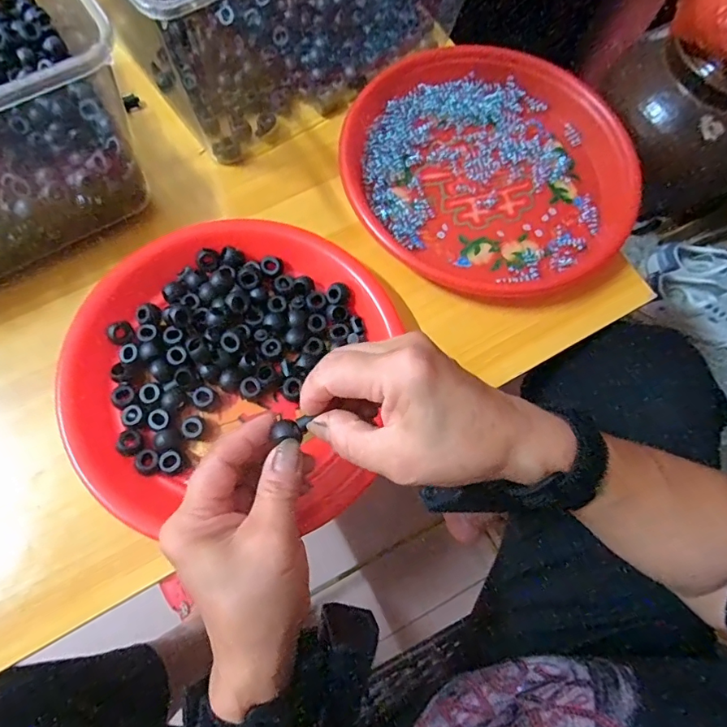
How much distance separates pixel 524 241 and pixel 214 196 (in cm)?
26.0

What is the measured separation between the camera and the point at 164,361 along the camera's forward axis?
324mm

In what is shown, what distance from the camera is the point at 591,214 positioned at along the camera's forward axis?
0.405 metres

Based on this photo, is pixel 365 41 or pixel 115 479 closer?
pixel 115 479

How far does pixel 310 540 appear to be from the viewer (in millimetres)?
744

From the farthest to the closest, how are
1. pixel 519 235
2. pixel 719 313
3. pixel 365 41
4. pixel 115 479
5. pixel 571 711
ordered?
pixel 719 313
pixel 365 41
pixel 519 235
pixel 115 479
pixel 571 711

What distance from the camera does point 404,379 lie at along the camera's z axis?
0.210m

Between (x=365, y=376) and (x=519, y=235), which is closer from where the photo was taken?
(x=365, y=376)

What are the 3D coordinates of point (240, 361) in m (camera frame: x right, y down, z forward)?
(-0.086, -0.001, 0.325)

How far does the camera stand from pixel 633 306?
0.395 m

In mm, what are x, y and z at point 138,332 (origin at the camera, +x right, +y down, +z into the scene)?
(-161, -22, 333)

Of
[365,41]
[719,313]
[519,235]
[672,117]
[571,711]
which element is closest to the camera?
[571,711]

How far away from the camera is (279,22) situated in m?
0.421

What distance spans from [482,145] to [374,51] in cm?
13.5

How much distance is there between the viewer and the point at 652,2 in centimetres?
84.2

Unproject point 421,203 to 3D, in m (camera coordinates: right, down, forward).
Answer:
(0.048, -0.132, 0.397)

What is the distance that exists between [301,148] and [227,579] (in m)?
0.350

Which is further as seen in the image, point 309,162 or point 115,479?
point 309,162

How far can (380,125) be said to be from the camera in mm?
415

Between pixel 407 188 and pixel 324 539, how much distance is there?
56.9cm

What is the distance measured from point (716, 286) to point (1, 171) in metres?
1.011

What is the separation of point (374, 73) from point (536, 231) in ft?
0.664

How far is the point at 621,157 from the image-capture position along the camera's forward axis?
0.411 metres
